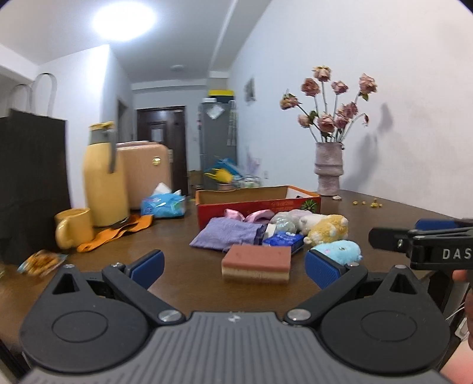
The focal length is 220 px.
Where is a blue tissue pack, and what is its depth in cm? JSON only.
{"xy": [164, 203], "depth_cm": 65.1}
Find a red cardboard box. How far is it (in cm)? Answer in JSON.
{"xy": [257, 203], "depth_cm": 54.0}
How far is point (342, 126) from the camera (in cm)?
81.0
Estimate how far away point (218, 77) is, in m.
3.711
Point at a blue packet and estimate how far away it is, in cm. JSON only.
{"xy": [284, 239], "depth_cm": 40.3}
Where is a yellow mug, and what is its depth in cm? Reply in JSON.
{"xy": [72, 227], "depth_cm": 40.3}
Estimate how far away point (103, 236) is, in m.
0.482
